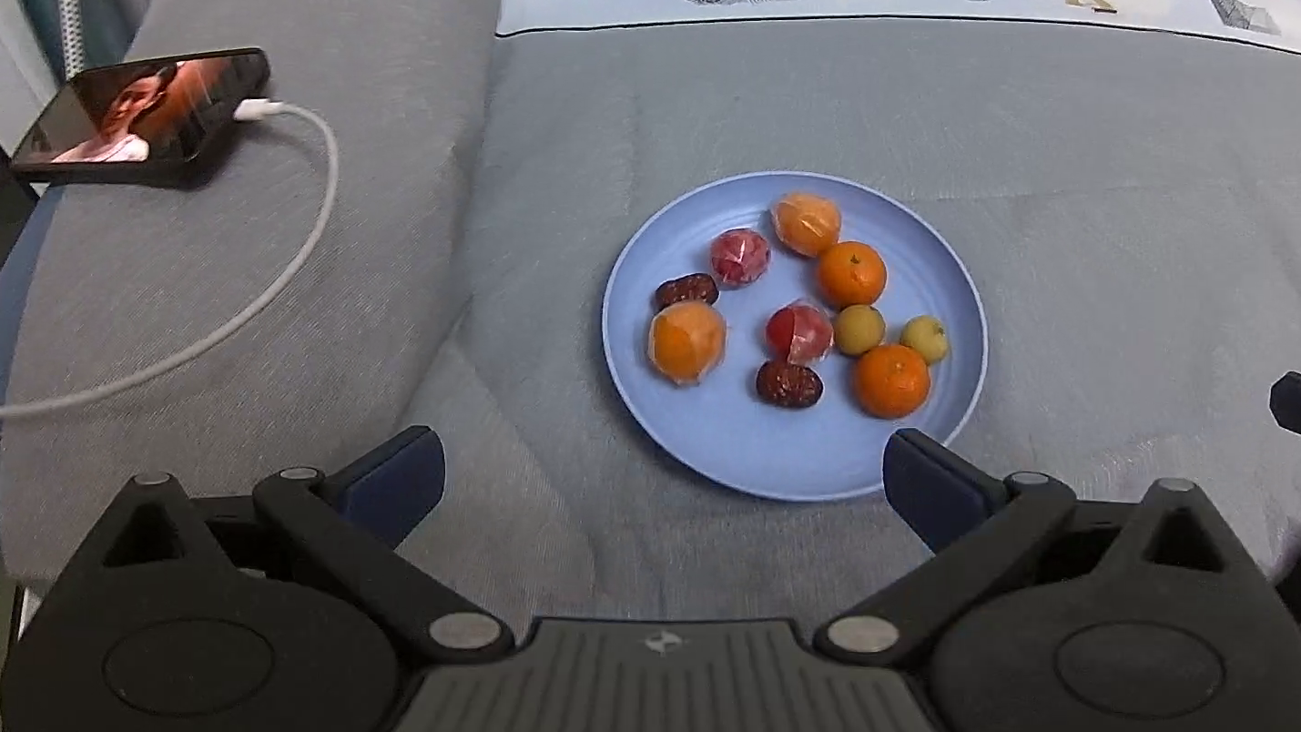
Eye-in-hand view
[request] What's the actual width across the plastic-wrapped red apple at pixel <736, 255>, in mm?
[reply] ~32 millimeters.
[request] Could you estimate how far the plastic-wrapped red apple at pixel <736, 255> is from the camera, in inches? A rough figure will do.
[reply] ~14 inches.
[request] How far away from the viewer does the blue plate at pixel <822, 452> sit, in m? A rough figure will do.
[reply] ~0.31 meters.
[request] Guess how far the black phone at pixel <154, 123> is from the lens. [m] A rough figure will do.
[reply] ~0.23 meters.
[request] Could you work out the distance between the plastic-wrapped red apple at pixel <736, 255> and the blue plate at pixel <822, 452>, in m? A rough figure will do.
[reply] ~0.11 meters.
